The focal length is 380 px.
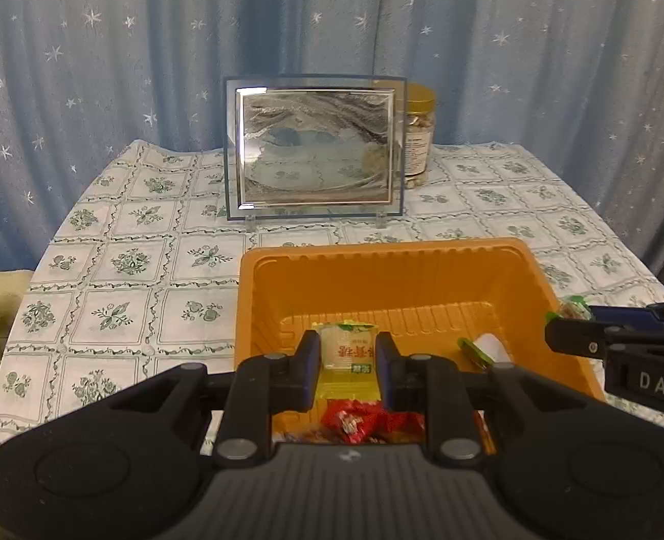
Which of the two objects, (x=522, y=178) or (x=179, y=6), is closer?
(x=179, y=6)

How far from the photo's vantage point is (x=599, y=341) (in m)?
0.145

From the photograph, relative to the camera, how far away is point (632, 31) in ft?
1.714

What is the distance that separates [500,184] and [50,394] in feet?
2.159

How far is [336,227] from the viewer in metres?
0.464

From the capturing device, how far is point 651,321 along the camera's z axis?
14.2 centimetres

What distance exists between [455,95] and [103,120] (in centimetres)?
66.6

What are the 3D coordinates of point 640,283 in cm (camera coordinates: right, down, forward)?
(41.4, 2.5, 39.1)

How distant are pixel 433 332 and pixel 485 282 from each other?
7.5 centimetres

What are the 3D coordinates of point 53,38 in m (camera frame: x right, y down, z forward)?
(-0.481, -0.379, 0.424)

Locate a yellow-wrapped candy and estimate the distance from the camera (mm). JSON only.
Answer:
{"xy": [347, 353], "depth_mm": 150}

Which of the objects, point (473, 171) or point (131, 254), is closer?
point (131, 254)

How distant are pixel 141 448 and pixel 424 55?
0.736 metres

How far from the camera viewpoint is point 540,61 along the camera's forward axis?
569 millimetres

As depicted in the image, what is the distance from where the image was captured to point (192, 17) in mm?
475

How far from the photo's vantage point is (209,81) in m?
0.561

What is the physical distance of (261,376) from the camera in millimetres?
90

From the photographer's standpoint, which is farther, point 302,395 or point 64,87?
point 64,87

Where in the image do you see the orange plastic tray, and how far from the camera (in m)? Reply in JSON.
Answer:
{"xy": [529, 277], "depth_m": 0.321}
